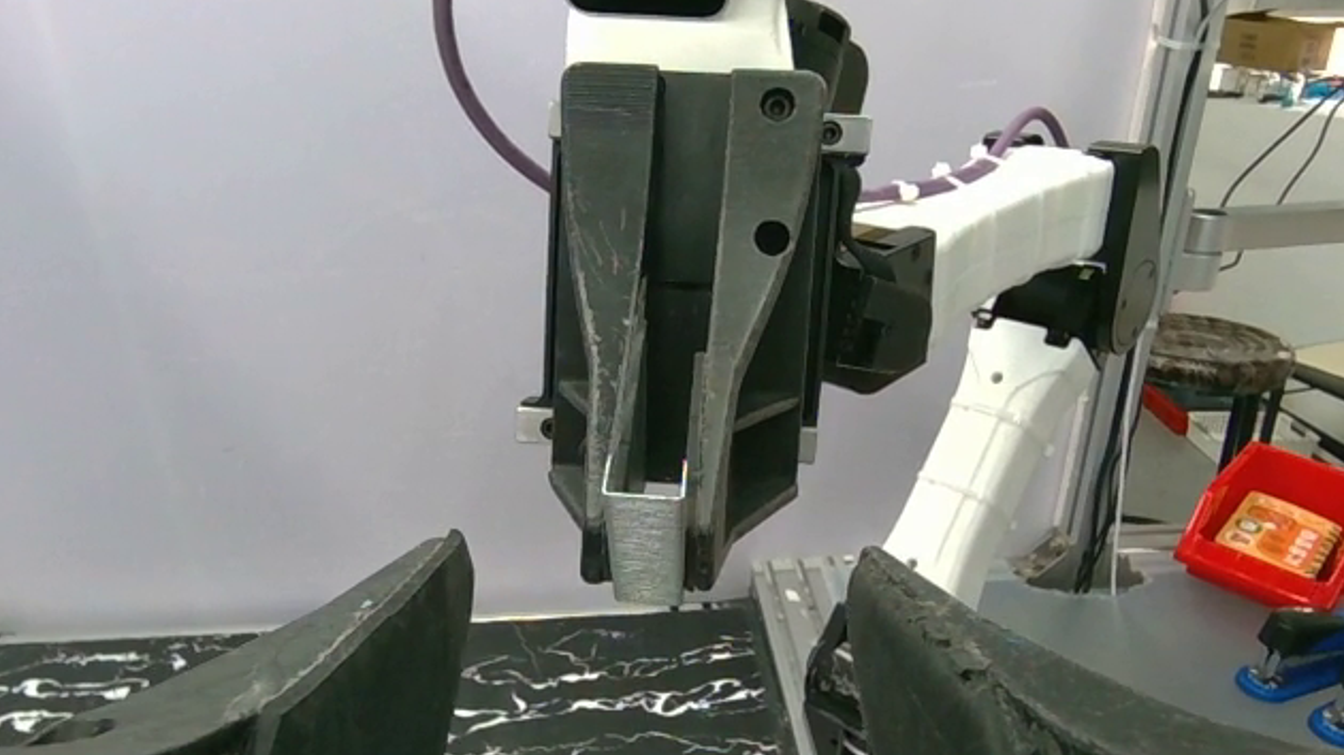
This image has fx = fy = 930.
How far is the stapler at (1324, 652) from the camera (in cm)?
69.8
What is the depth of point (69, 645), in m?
0.777
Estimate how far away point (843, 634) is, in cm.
53.6
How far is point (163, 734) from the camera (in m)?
0.074
